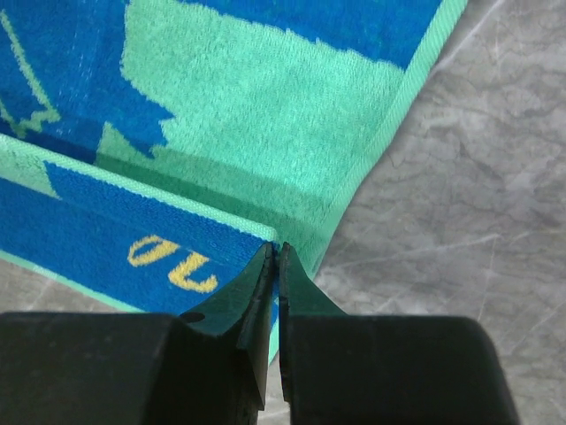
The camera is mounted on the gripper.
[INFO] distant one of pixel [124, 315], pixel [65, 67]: pixel [65, 67]
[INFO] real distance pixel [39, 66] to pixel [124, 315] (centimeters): 19.2
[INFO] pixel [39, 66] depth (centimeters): 17.1
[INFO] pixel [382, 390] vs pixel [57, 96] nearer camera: pixel [382, 390]
